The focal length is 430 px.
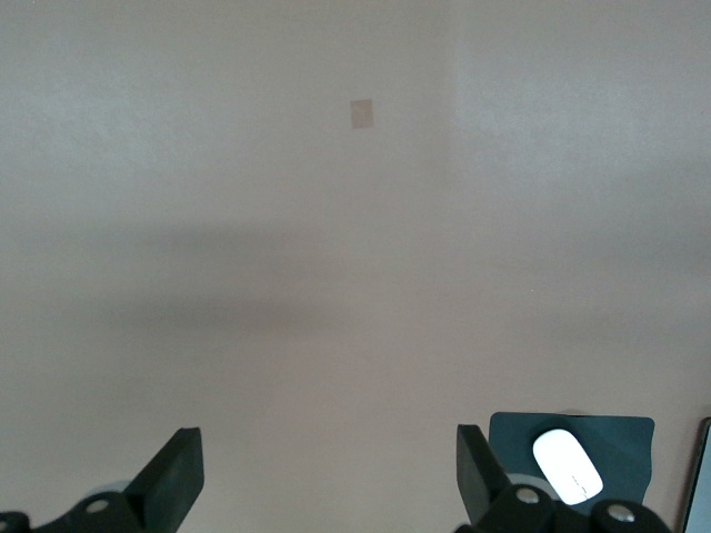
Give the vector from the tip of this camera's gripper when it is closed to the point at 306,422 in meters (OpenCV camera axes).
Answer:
(-0.059, 0.135, 0.395)

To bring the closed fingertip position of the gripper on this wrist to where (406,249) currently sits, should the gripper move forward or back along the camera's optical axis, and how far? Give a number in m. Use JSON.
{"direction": "forward", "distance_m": 0.337}

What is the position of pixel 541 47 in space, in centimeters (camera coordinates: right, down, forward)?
(19.1, -23.4, 44.6)

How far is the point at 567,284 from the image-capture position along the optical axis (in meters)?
0.503

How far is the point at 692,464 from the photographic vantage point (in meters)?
0.547

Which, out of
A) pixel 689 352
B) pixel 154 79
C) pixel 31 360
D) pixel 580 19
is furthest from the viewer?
pixel 31 360

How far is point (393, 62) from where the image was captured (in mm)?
456

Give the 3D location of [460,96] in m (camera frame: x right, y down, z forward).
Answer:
(0.109, -0.189, 0.461)

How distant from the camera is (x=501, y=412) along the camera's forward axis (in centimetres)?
54.4

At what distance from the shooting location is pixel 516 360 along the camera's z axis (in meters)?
0.527

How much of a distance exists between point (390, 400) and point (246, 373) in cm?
18.7

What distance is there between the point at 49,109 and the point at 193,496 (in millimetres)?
519

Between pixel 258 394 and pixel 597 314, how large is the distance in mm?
429

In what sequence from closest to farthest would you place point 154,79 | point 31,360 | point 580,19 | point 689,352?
point 580,19 → point 154,79 → point 689,352 → point 31,360

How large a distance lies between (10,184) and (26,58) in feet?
0.471

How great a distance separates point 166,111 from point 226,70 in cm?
8.2

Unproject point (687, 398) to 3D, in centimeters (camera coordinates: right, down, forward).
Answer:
(40.6, 15.7, 52.8)

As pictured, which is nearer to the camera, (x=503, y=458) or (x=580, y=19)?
(x=580, y=19)

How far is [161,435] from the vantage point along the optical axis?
57.4cm

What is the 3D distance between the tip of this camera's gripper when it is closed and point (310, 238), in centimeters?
35.7

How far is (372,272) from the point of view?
20.08 inches

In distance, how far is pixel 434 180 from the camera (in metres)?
0.483

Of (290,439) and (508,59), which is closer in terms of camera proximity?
(508,59)

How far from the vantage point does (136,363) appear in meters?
0.551

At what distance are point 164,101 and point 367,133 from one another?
22.8 centimetres

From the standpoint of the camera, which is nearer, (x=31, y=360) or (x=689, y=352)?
(x=689, y=352)

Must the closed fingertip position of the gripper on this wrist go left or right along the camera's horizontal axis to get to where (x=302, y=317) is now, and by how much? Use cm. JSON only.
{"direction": "left", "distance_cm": 5.8}
